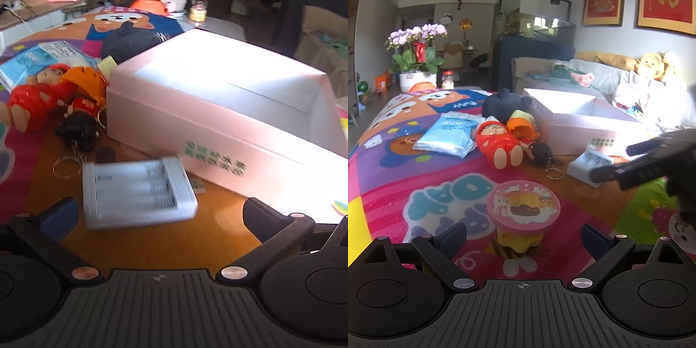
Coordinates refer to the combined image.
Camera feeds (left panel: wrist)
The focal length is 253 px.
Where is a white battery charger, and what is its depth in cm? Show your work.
Location: (138, 193)
Edges: (83, 196), (193, 190)
Size in the image = √((193 - 83)² + (196 - 190)²) = 110 px
Physical size ≈ 7.5 cm
Depth = focal length × physical size / size in the image = 253 × 7.5 / 110 = 17.2 cm
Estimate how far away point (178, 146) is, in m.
0.20
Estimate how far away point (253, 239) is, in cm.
16.3
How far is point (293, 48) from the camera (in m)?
1.77
